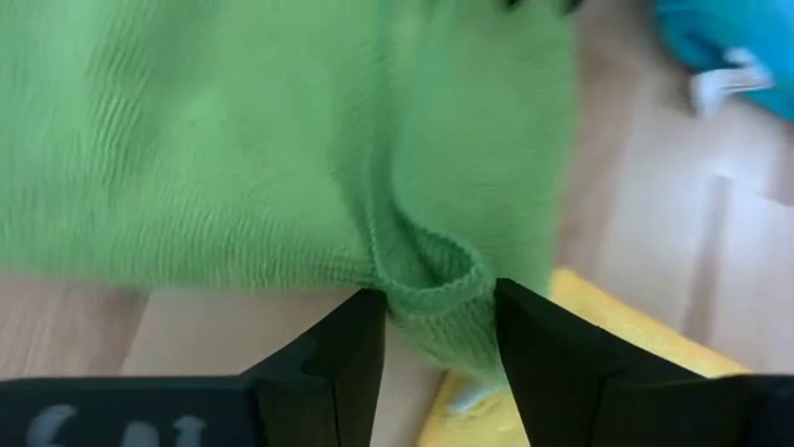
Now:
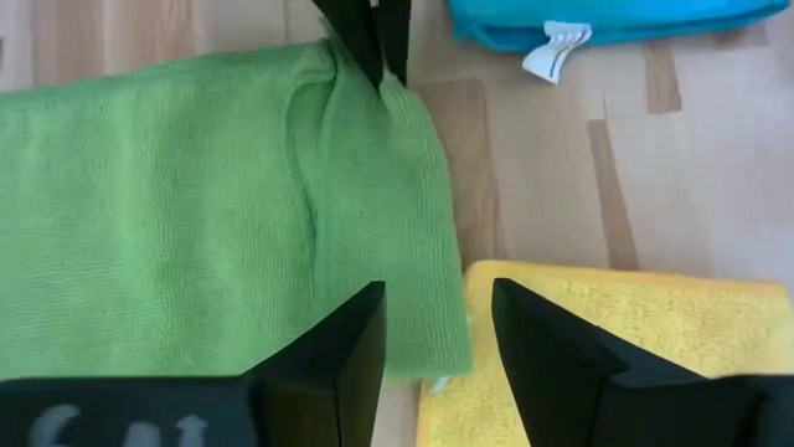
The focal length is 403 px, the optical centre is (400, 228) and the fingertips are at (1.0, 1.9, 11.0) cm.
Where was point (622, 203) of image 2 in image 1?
[712, 283]
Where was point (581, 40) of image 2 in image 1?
[754, 90]
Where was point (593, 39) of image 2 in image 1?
[759, 96]
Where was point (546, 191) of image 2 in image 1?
[654, 229]
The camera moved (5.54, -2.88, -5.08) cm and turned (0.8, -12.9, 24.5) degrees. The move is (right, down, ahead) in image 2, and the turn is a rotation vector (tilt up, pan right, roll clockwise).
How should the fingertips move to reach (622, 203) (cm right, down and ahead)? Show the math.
Match in image 1: (712, 283)
Lens distortion: small
Corrected for the turn = (712, 283) rotated by (-0.8, 12.9, -24.5) degrees = (883, 113)
Disparity in x = 883 − 622 = 261 px
Pixels from centre = 883 − 400 = 483 px
Depth = (focal length × move right − pixels from centre × move ahead) / disparity = (403 × 5.54 − 483 × (-5.08)) / 261 = (2232.62 − (-2453.64)) / 261 = 4686.26 / 261 = 18.0 cm
Right of the camera = (x − centre x) × depth / focal length = (622 − 400) × 18.0 / 403 = 9.9 cm
Down from the camera = (y − centre y) × depth / focal length = (203 − 228) × 18.0 / 403 = -1.1 cm
Offset = (right, down, depth) − fingertips = (9.9, -1.1, 18.0) − (1.0, 1.9, 11.0) = (8.9, -3.0, 7.0) cm
Between the fingers? no
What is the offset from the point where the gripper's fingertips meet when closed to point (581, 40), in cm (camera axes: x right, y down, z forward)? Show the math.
Match in image 1: (754, 90)
Lens distortion: small
Corrected for the turn = (754, 90) rotated by (-0.8, 12.9, -24.5) degrees = (827, -125)
Disparity in x = 827 − 581 = 246 px
Pixels from centre = 827 − 400 = 427 px
Depth = (focal length × move right − pixels from centre × move ahead) / disparity = (403 × 5.54 − 427 × (-5.08)) / 246 = (2232.62 − (-2169.16)) / 246 = 4401.78 / 246 = 17.9 cm
Right of the camera = (x − centre x) × depth / focal length = (581 − 400) × 17.9 / 403 = 8.0 cm
Down from the camera = (y − centre y) × depth / focal length = (40 − 228) × 17.9 / 403 = -8.4 cm
Offset = (right, down, depth) − fingertips = (8.0, -8.4, 17.9) − (1.0, 1.9, 11.0) = (7.0, -10.3, 6.9) cm
Between the fingers? no
